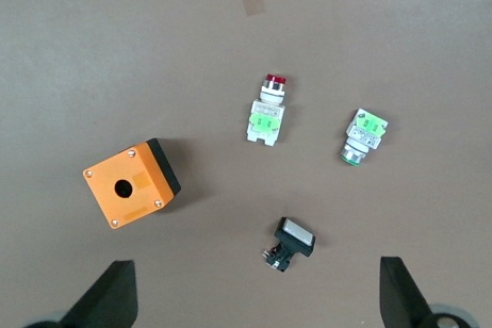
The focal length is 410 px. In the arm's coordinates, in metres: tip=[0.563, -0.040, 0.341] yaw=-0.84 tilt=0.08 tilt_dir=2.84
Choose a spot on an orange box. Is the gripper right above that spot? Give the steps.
Orange box: at (135, 182)
Spot straight below the gripper: (297, 126)
Error right in the image ≈ -0.181 m
Error up in the image ≈ -0.052 m
Image right, in the arm's axes = (cos(yaw), sin(yaw)) = (cos(-0.84), sin(-0.84)) = (0.667, -0.745)
Image up, in the arm's axes = (-sin(yaw), cos(yaw)) = (0.745, 0.667)
Move = error right × image right + error up × image up = -0.181 × (0.667, -0.745) + (-0.052) × (0.745, 0.667) = (-0.159, 0.100) m
Goal = tip + move = (0.563, -0.040) + (-0.159, 0.100) = (0.404, 0.060) m
Distance to move = √((-0.159)² + 0.100²) = 0.188 m
Lined up (within 0.02 m)? 0.188 ≥ 0.02, so no
